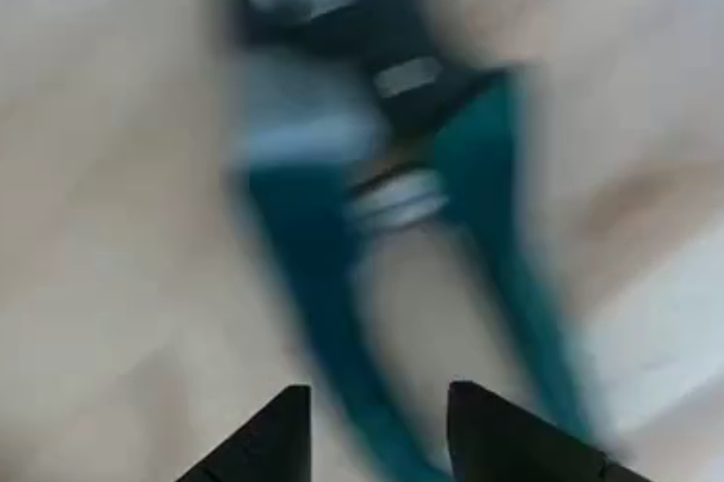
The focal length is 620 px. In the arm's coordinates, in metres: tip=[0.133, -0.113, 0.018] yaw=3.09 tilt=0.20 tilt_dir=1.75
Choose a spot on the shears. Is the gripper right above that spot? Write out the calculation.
Shears: at (388, 216)
Going straight down, the gripper lands at: (365, 360)
Error right in the picture ≈ 0.003 m
Error up in the picture ≈ 0.029 m
Picture right, in the arm's axes = (cos(yaw), sin(yaw)) = (cos(3.09), sin(3.09)) = (-0.999, 0.052)
Picture up, in the arm's axes = (-sin(yaw), cos(yaw)) = (-0.052, -0.999)
Move = error right * picture right + error up * picture up = 0.003 * (-0.999, 0.052) + 0.029 * (-0.052, -0.999) = (-0.005, -0.029) m
Target = tip + move = (0.133, -0.113) + (-0.005, -0.029) = (0.128, -0.142) m
Length of the move = sqrt((-0.005)^2 + (-0.029)^2) = 0.029 m
Lined up (within 0.02 m)? 0.029 >= 0.02, so no
